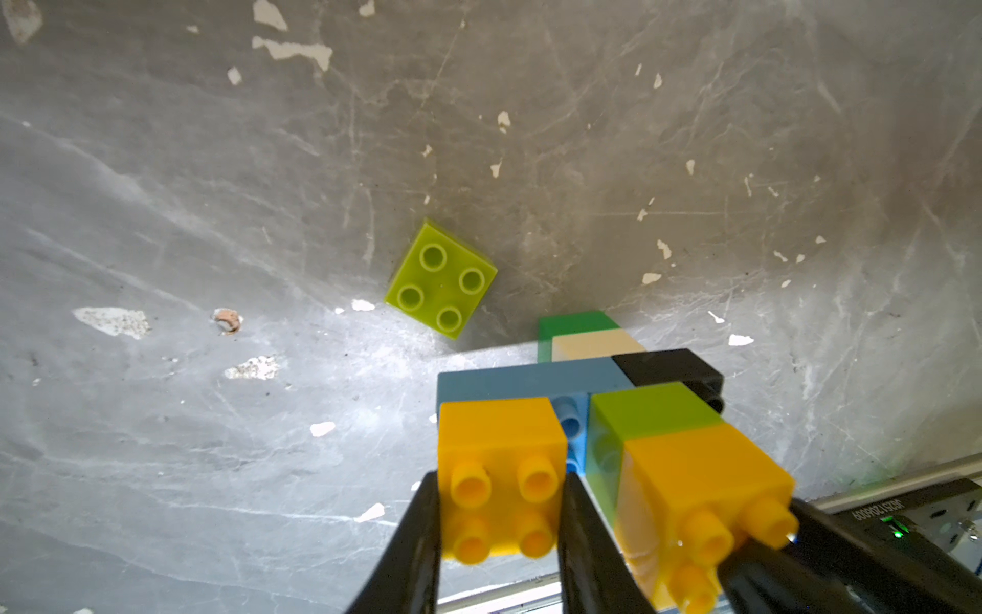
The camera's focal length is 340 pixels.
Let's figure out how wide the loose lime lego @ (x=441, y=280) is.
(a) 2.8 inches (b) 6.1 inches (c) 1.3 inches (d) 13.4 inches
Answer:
(c) 1.3 inches
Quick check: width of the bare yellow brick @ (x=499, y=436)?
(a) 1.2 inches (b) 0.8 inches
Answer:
(a) 1.2 inches
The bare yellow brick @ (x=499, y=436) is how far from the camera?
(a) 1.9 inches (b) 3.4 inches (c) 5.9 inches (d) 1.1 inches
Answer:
(b) 3.4 inches
